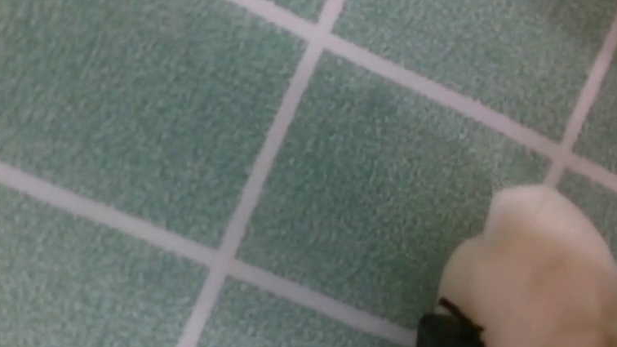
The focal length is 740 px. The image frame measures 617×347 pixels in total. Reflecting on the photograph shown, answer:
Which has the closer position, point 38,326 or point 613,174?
point 38,326

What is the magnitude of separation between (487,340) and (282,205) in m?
0.037

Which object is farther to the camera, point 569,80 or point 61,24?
point 569,80

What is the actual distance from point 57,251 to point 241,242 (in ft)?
0.093

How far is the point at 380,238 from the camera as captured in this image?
123 millimetres

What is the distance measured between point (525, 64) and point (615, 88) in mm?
18

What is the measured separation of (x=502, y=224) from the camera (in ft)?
0.393

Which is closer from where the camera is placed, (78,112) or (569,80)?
(78,112)

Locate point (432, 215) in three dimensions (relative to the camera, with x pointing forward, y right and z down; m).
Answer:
(0.125, 0.021, 0.007)

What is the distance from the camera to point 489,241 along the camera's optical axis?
119 mm

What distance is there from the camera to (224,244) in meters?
0.116

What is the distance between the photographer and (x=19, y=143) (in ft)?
0.355

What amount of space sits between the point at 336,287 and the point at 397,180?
0.020 meters

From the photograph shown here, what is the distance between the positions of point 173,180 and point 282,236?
0.020 metres

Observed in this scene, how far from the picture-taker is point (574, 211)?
127 millimetres

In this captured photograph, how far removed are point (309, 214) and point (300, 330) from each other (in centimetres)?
1.9

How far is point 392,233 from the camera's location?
0.123 metres

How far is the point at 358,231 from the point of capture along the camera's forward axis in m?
0.122

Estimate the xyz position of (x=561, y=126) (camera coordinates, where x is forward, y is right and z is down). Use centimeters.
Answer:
(13.1, 4.4, -0.8)

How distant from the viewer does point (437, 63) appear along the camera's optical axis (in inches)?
4.91

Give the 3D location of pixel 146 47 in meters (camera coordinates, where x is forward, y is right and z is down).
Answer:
(0.113, -0.025, -0.019)
